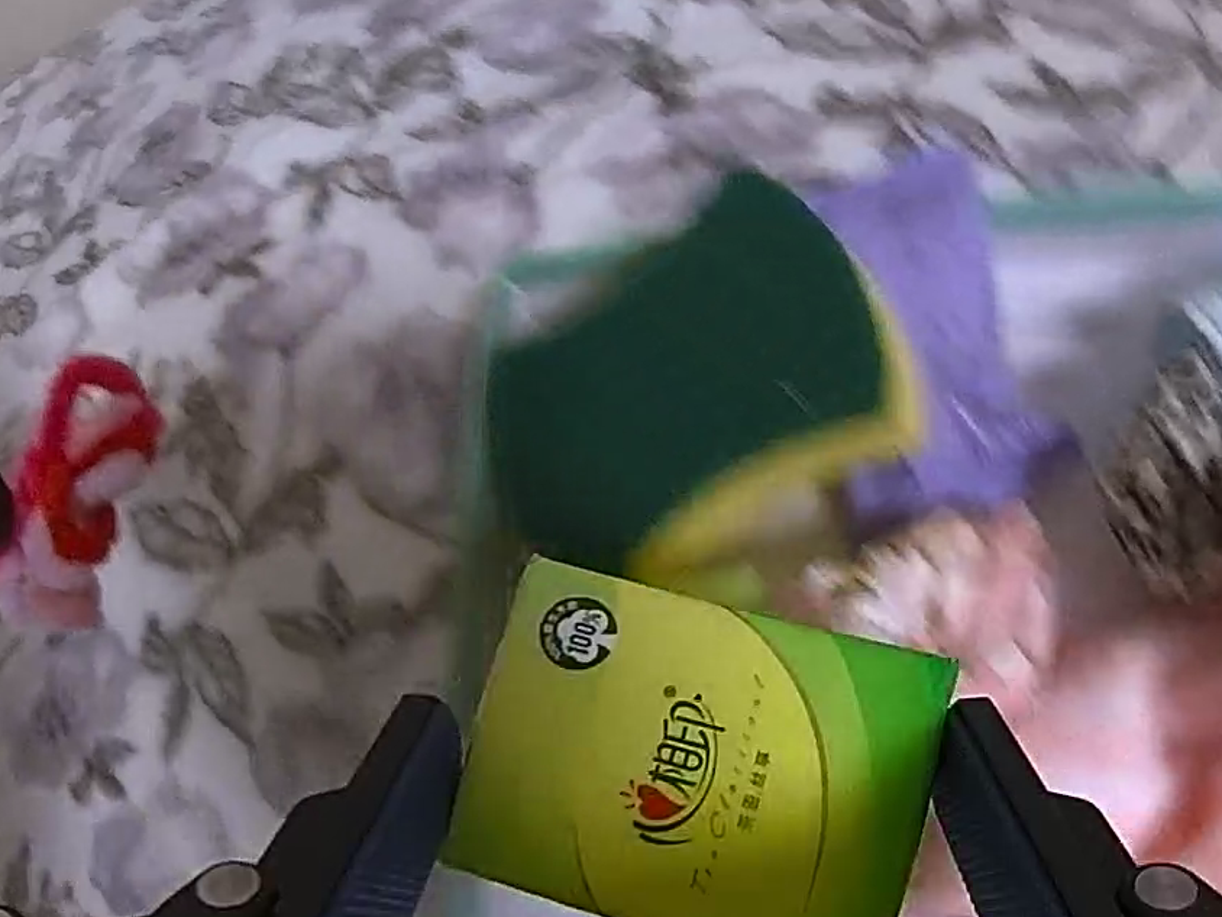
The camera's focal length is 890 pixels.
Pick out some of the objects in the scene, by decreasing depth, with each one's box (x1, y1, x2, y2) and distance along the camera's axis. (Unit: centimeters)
purple cloth: [806, 149, 1076, 535]; 21.2 cm
green yellow sponge: [486, 172, 925, 584]; 18.7 cm

